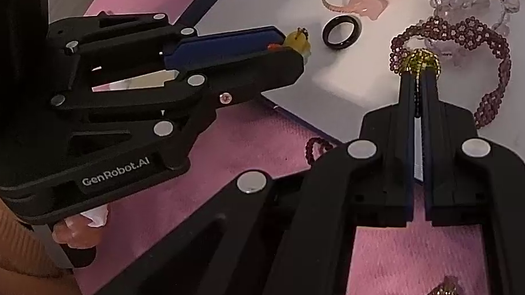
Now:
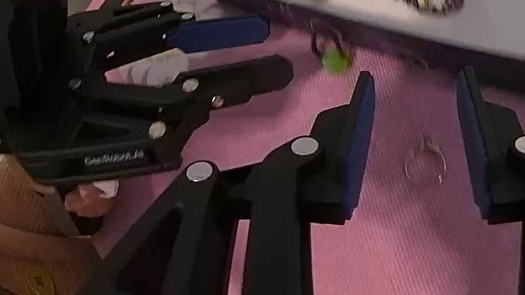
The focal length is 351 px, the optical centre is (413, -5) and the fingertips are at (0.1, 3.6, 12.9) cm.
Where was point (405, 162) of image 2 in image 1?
out of view
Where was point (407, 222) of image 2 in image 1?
out of view
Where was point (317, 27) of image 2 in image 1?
[312, 138]
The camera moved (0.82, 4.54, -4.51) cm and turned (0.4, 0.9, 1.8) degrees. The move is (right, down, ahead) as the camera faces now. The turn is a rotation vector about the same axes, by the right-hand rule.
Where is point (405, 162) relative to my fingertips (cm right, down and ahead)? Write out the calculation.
Match in image 1: out of view, so can't triangulate
Depth by eye ≈ 13.8 cm
Right of the camera ≈ -0.4 cm
Down from the camera ≈ 7.1 cm
Offset = (right, down, depth) - fingertips = (-0.4, 7.1, 13.8) - (0.1, 3.6, 12.9) = (-0.5, 3.5, 0.9) cm
Would the fingertips close on that exact spot? no
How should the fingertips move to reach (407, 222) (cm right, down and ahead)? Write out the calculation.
Match in image 1: out of view, so can't triangulate
Depth by eye ≈ 11.9 cm
Right of the camera ≈ -0.3 cm
Down from the camera ≈ 9.1 cm
Offset = (right, down, depth) - fingertips = (-0.3, 9.1, 11.9) - (0.1, 3.6, 12.9) = (-0.4, 5.5, -1.0) cm
Would the fingertips close on that exact spot? no
